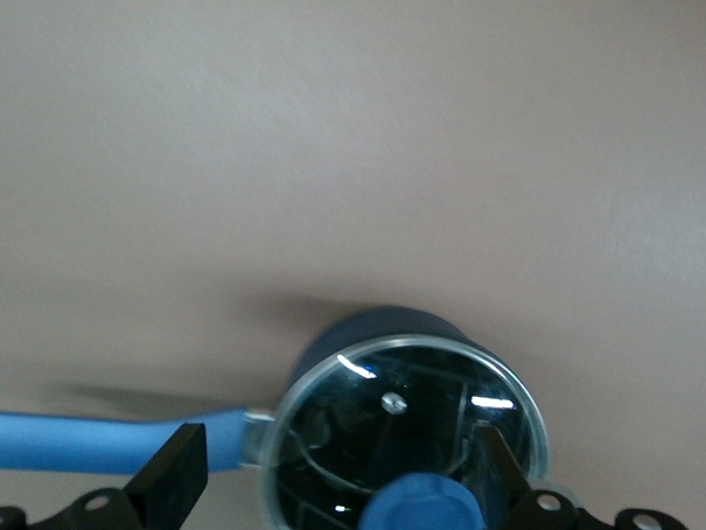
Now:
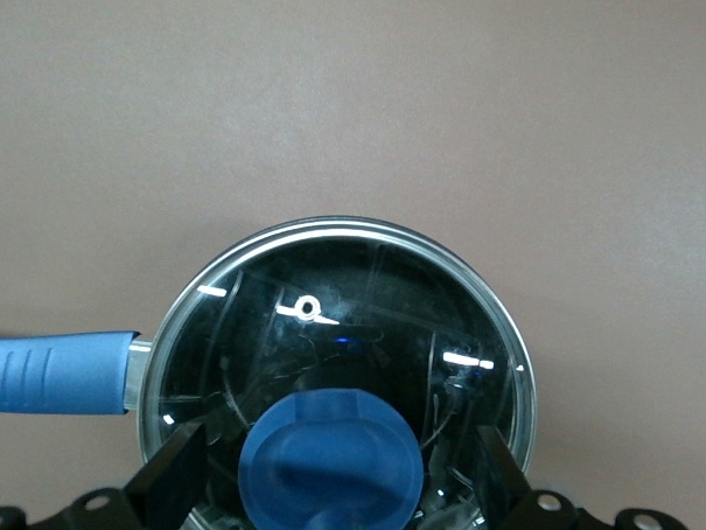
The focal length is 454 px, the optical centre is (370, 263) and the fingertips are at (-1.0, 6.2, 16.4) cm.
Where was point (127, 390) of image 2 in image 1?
[242, 452]
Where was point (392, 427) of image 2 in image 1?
[465, 500]
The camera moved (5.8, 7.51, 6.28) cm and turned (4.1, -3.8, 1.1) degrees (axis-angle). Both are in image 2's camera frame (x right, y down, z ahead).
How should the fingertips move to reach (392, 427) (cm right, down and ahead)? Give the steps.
In image 1: (465, 500)
Lens distortion: small
Corrected for the turn = (465, 500) rotated by (-4.1, 3.8, -1.1) degrees = (507, 545)
Shift in y = 545 − 427 = 118 px
Pixels from centre = 545 − 263 = 282 px
Depth = (focal length × move down − pixels from centre × move ahead) ÷ shift = (454 × 7.51 − 282 × 6.28) ÷ 118 = (3409.54 − 1770.96) ÷ 118 = 1638.58 ÷ 118 = 13.9 cm
Right of the camera = (x − centre x) × depth ÷ focal length = (392 − 370) × 13.9 ÷ 454 = 0.7 cm
Down from the camera = (y − centre y) × depth ÷ focal length = (427 − 263) × 13.9 ÷ 454 = 5.0 cm
From the fingertips = (right, down, depth) − fingertips = (0.7, 5.0, 13.9) − (-1.0, 6.2, 16.4) = (1.7, -1.2, -2.5) cm
Between the fingers? maybe
